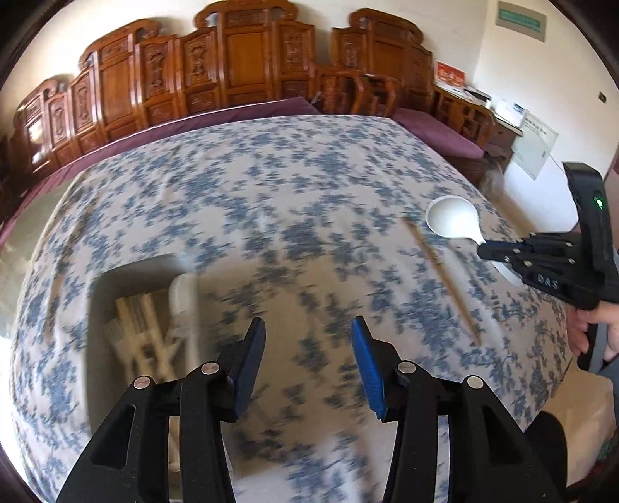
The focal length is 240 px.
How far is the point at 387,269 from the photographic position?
0.270 m

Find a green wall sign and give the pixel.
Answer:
[520, 21]

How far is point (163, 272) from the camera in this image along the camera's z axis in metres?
0.206

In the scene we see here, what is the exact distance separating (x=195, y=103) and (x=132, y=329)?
46.77 inches

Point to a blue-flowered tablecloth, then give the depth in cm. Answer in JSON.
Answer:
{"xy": [270, 216], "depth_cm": 31.0}

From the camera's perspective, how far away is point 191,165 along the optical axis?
389 millimetres

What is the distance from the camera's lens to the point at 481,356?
7.99 inches

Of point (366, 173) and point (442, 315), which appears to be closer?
point (442, 315)

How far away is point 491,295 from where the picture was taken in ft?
0.834

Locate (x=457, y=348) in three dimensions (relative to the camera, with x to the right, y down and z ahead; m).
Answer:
(0.161, 0.093, 0.211)

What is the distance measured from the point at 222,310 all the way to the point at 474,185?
1.422m

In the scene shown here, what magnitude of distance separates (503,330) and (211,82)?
1.371 meters

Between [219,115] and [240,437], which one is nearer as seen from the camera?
[240,437]

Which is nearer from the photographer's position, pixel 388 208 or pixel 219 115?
pixel 388 208

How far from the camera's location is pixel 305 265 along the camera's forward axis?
10.44 inches

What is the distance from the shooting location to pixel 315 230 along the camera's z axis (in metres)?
0.300

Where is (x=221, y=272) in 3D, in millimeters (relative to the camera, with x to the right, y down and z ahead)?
(-97, 10, 252)

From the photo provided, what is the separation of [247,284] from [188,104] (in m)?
1.165

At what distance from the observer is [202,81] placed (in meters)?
0.827
